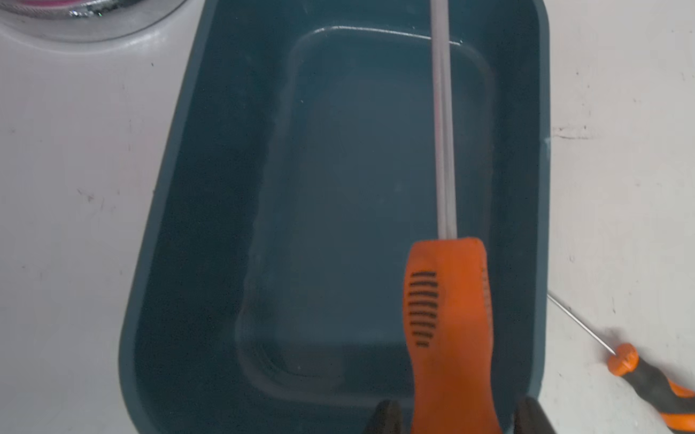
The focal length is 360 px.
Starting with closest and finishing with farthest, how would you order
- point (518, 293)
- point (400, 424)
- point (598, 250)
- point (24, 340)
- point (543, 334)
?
point (400, 424)
point (543, 334)
point (518, 293)
point (598, 250)
point (24, 340)

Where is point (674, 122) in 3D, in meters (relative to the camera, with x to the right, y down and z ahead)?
(0.233, -0.064, 0.208)

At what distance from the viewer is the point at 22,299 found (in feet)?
0.799

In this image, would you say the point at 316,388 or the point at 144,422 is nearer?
the point at 144,422

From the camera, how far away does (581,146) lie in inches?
8.45

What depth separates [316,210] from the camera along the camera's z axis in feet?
0.739

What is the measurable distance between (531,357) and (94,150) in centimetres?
26.8

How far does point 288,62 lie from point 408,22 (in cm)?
8.2

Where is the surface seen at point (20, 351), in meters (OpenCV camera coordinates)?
(-0.164, 0.065, 0.238)

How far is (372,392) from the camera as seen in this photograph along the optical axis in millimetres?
201

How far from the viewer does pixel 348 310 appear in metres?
0.211

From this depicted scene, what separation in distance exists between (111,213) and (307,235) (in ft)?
0.369

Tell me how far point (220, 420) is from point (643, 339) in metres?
0.233

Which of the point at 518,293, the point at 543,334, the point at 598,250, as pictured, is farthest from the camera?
the point at 598,250

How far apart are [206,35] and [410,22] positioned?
124mm

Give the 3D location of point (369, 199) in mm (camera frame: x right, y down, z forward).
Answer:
(15, -10, 222)

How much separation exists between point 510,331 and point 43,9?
1.024 ft

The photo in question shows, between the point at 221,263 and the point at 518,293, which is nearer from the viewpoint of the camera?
the point at 518,293

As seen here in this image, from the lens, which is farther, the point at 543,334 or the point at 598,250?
the point at 598,250

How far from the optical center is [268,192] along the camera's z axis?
0.755ft

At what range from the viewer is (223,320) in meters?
0.207

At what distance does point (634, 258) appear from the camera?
0.644 ft

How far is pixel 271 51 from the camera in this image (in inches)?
9.19
